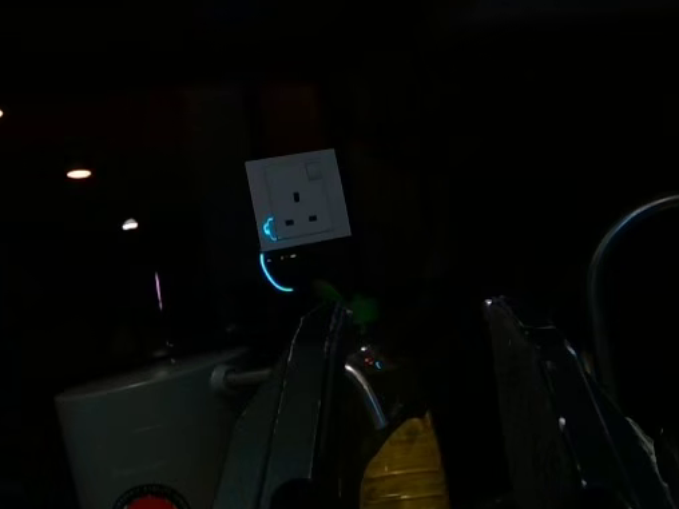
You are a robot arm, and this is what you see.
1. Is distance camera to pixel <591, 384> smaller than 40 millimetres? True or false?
false
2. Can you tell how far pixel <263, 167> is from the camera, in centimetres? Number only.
49.9
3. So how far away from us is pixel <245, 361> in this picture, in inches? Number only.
14.8
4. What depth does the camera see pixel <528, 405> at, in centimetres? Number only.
8.3
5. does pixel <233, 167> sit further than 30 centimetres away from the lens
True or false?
true
